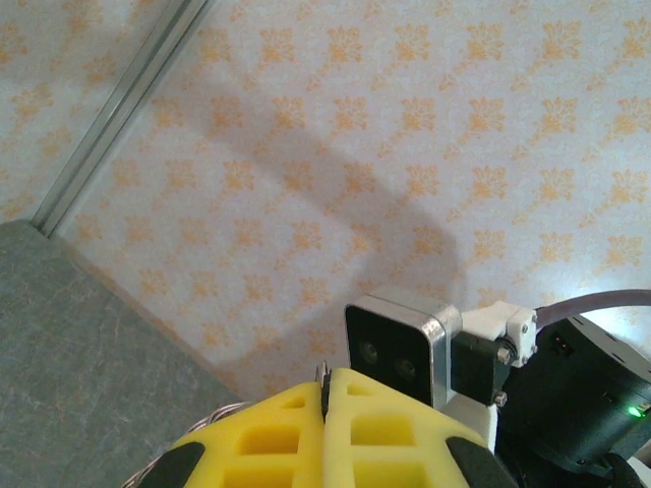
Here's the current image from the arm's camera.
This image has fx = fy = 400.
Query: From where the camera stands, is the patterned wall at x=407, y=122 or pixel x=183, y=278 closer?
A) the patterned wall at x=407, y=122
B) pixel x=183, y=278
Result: A)
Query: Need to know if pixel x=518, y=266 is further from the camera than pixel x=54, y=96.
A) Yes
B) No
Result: A)
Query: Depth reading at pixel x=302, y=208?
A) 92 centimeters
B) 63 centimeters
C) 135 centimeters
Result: B)
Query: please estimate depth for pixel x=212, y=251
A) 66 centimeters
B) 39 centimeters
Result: A)
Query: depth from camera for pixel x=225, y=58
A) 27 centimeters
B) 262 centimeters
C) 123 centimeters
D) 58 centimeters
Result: D)
